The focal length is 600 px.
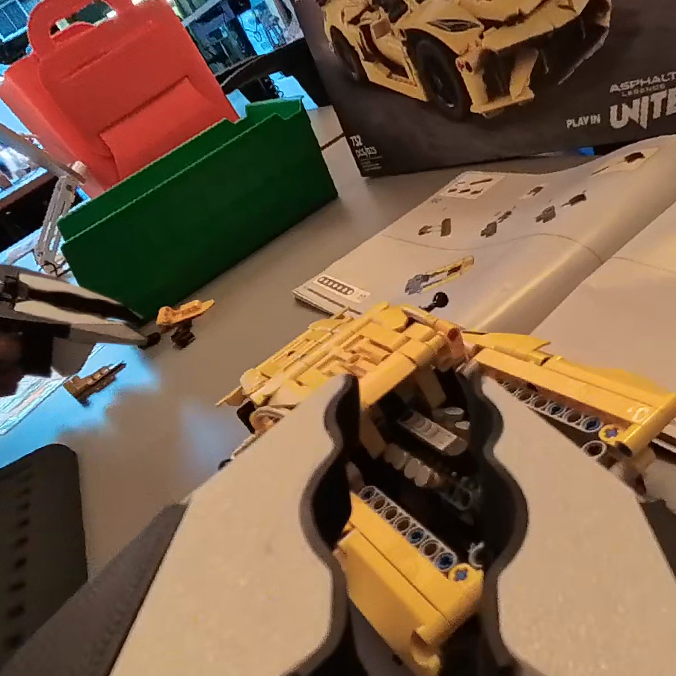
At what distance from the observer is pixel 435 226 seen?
19.49 inches

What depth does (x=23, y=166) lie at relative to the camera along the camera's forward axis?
3.41 m

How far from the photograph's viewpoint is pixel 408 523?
0.19 metres

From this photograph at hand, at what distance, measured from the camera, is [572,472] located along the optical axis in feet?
0.31

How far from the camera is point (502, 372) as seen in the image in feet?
0.72

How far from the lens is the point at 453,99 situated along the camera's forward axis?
0.56 meters

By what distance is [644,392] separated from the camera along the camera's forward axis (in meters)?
0.17

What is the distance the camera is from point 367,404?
0.703ft
